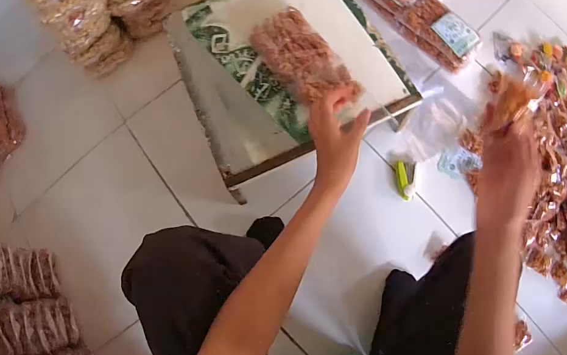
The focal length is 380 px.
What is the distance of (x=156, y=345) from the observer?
14.41 inches

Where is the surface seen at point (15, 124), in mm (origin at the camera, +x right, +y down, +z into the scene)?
(-735, -119, 824)

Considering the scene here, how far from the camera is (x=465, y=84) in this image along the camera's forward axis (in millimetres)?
829

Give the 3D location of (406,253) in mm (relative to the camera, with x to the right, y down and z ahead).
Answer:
(256, 164, 748)

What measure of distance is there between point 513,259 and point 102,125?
35.20 inches

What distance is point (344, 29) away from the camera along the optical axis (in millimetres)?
684

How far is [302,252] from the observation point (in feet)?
1.26

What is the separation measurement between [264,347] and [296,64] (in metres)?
0.47

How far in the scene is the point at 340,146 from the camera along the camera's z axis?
0.43m

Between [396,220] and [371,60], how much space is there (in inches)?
13.04

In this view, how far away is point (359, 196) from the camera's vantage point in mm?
778

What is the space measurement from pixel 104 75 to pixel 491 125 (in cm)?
88.5

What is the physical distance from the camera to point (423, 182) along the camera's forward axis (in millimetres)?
773

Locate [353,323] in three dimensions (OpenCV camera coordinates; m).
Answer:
(0.141, 0.302, 0.718)

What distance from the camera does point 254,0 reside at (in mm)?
703

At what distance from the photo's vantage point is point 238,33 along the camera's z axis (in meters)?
0.69
